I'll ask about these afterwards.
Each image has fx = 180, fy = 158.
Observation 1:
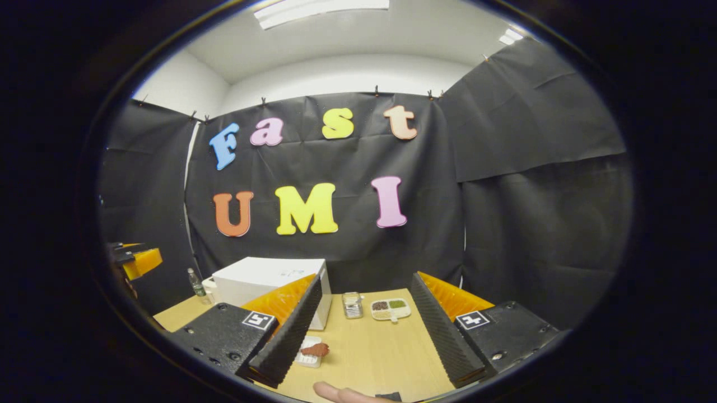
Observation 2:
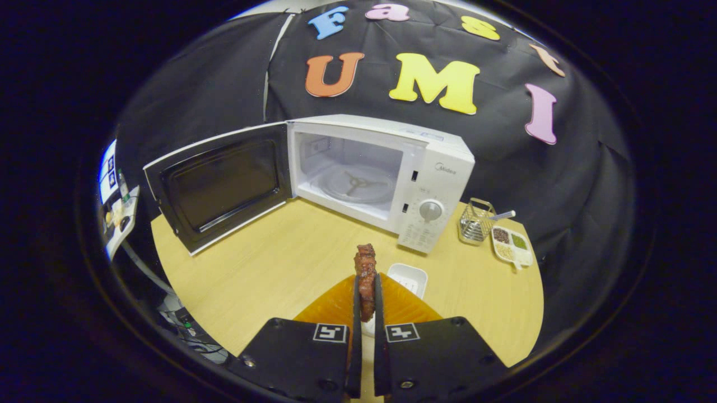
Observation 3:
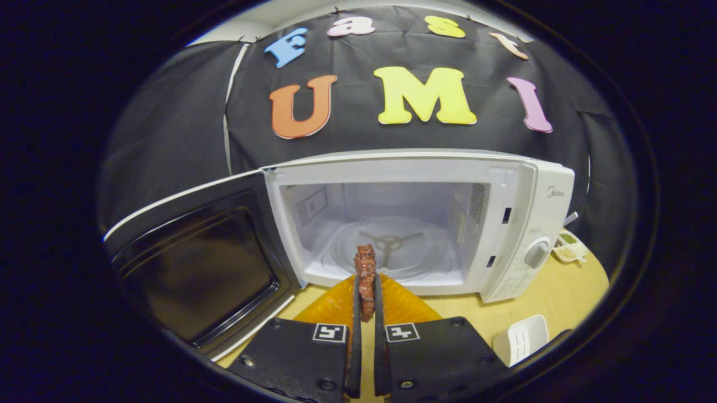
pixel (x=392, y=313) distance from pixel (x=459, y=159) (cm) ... 17.5
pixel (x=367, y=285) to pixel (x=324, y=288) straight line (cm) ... 22.8
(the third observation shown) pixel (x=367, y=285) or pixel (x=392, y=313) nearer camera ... pixel (x=392, y=313)
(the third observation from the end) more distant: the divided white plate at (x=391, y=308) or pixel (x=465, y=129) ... pixel (x=465, y=129)
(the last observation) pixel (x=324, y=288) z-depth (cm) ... 30.8
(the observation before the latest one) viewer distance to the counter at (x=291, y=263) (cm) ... 32.6
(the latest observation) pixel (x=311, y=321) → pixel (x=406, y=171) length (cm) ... 18.0
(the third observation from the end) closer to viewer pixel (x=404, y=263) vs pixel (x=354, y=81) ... pixel (x=404, y=263)
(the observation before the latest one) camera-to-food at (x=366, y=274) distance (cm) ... 14.0
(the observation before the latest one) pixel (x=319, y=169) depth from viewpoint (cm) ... 56.0
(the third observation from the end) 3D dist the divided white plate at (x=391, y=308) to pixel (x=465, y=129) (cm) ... 111.9
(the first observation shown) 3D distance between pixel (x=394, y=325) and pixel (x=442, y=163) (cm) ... 98.8
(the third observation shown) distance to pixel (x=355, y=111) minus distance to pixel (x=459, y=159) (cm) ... 40.1
